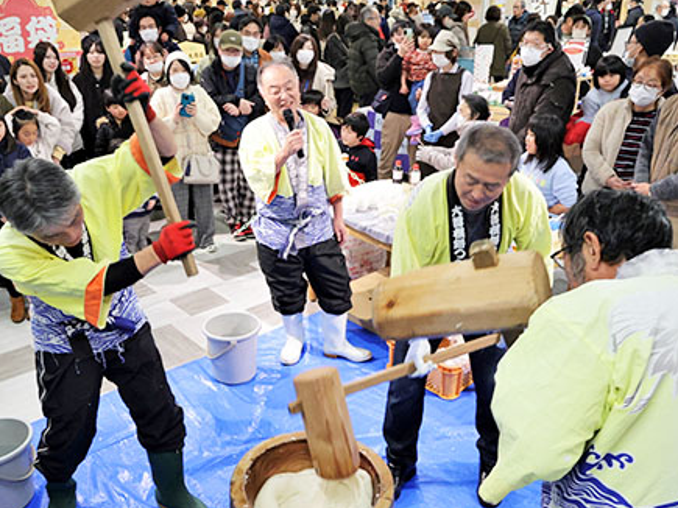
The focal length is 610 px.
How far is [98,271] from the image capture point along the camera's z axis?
6.43 feet

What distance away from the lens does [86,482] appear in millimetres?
2780

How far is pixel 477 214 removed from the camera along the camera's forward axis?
7.66 ft

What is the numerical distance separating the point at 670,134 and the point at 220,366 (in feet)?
9.69

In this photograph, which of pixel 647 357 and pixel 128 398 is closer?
pixel 647 357

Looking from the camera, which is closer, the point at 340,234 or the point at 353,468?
the point at 353,468

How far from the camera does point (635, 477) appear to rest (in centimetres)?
126

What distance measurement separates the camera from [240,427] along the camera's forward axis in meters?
3.18

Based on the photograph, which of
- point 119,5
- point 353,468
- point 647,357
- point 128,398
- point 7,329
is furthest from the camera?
point 7,329

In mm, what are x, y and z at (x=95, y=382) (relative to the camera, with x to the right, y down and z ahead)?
(-920, 486, 2283)

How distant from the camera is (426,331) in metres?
1.47

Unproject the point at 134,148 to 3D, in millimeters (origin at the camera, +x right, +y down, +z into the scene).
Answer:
(-732, -376, 2162)

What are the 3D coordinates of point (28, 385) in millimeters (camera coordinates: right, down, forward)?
(-1797, 762, 3489)

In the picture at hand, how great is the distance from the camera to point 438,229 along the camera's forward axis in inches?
91.0

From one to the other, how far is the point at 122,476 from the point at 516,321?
2161 mm

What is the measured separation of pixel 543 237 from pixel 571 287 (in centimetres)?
87

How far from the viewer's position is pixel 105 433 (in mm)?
3066

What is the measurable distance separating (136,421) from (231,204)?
359 cm

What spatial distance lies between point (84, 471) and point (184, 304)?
1785mm

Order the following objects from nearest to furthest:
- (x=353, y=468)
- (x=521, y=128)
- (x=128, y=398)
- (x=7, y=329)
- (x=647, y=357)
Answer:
(x=647, y=357)
(x=353, y=468)
(x=128, y=398)
(x=7, y=329)
(x=521, y=128)

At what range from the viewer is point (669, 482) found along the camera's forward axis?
1.24 metres

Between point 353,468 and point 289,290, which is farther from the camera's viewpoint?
point 289,290

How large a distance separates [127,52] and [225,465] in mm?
5888
